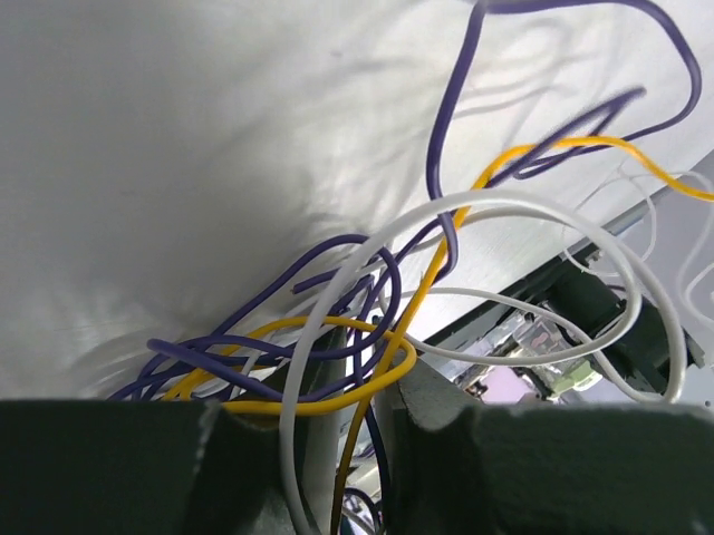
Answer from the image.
How much farther from the viewer is the spot at pixel (449, 407) than the spot at pixel (50, 447)? A rough figure will do. Answer in a sentence.

From the camera, the spot at pixel (449, 407) is more distant than the spot at pixel (50, 447) by 41 millimeters.

Please determine whether the spot at pixel (96, 74) is closer to the camera than the spot at pixel (482, 465). Answer yes or no.

No

Tell me how far into the scene the spot at pixel (436, 27) sits, measured from the camera. A rough figure will do. Answer in a sentence.

The spot at pixel (436, 27) appears at a camera distance of 95 millimeters.

How far is it from the spot at pixel (122, 44) over to the spot at pixel (185, 89)? A rough figure will do. Answer in a sentence.

Measured in 3D, the distance from the spot at pixel (122, 44) to the spot at pixel (185, 89) is 12 millimeters.

How much distance separates the camera from the spot at pixel (122, 44)? A rough figure will do. Answer in a sentence.

The z-distance from the camera to the spot at pixel (122, 44) is 63 millimeters.

Please report the distance between the lens and the spot at pixel (185, 89). A rough figure will do. Answer in a sentence.

The depth at the spot at pixel (185, 89) is 74 millimeters.

